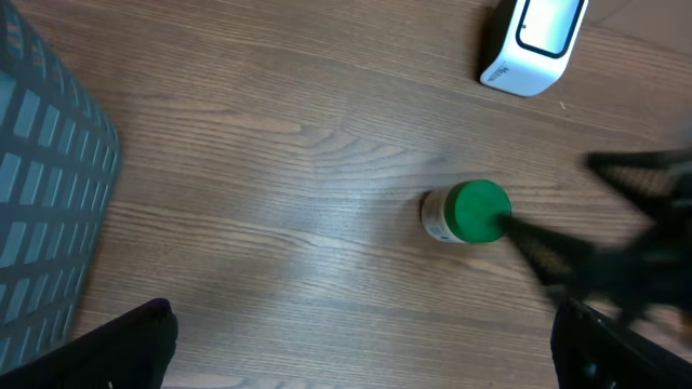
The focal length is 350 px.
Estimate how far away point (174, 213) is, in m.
0.37
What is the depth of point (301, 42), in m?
0.42
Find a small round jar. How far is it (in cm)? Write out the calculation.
Position in the image: (462, 209)
Edge pixels: (421, 211), (510, 211)
Size in pixels = 510 − 421 = 89 px
Actual size ≈ 9.8 cm
Distance from the camera = focal length × actual size ÷ size in pixels = 350 × 9.8 ÷ 89 = 38.5 cm
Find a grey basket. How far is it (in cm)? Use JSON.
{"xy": [61, 156], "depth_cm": 23.0}
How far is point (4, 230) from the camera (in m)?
0.19
